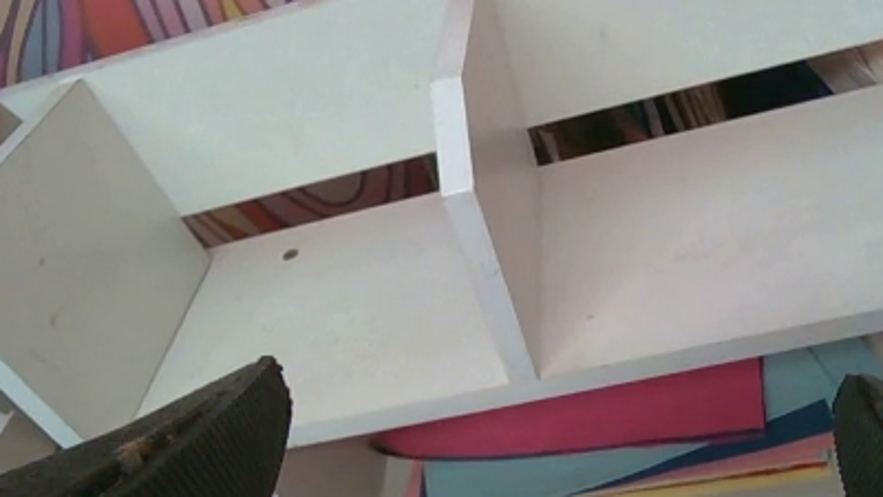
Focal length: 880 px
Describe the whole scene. A white shelf unit with upright dividers fills most of the view, and its two main compartments look empty. Below them are flat sheets or folders in pink, light blue, dark blue and other colours. A colourful pattern of curved stripes shows behind the unit, and dark gripper fingers reach in at the lower corners.
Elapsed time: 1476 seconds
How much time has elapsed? 1476 seconds
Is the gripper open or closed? Wide open
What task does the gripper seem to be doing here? It seems to be reaching toward a white shelf unit, perhaps to put something on it or take something from it.
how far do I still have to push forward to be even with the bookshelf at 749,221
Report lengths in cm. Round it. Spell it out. Seventeen centimetres.
